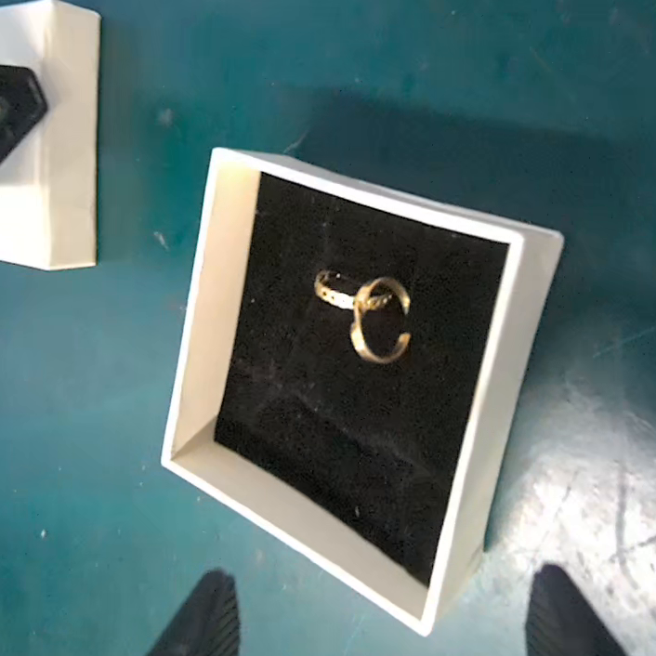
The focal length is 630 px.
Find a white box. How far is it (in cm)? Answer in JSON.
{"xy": [193, 456], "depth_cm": 18.1}
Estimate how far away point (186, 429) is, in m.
0.18
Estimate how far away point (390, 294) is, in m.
0.16
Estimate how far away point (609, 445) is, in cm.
14.8
